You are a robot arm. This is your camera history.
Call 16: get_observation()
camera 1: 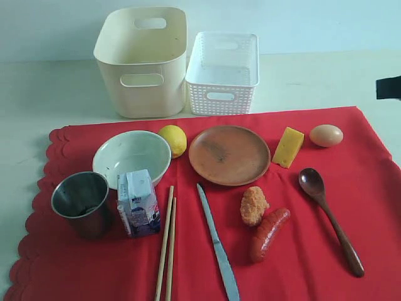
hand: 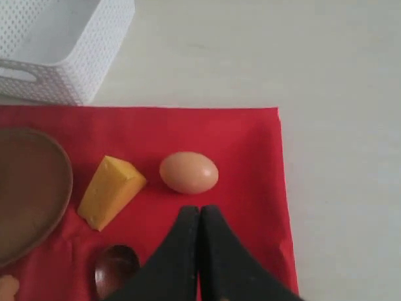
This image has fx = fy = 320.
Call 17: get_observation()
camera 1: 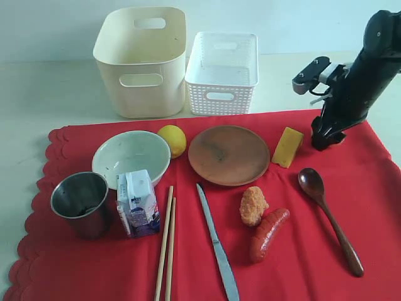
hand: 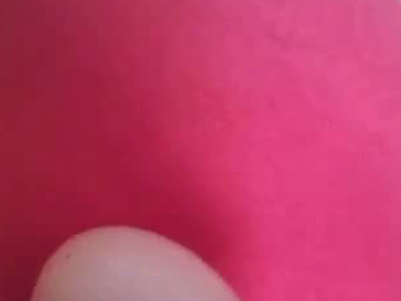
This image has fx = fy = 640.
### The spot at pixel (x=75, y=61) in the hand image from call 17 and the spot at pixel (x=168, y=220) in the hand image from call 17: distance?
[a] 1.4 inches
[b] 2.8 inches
[a] 1.4 inches

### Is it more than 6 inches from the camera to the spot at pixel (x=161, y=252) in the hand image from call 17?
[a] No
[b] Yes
[a] No

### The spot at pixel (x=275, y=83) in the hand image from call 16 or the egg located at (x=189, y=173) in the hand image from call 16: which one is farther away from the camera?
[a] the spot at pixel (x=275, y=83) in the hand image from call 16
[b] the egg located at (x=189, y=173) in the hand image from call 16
[a] the spot at pixel (x=275, y=83) in the hand image from call 16

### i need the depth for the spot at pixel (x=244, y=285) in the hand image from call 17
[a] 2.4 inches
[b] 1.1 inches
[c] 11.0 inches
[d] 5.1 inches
[d] 5.1 inches

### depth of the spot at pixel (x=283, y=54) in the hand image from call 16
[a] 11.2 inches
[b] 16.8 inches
[b] 16.8 inches

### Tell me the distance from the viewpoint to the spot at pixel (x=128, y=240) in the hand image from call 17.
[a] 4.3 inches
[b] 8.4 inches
[a] 4.3 inches

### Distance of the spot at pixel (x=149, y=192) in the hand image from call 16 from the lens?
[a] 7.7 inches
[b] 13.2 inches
[b] 13.2 inches

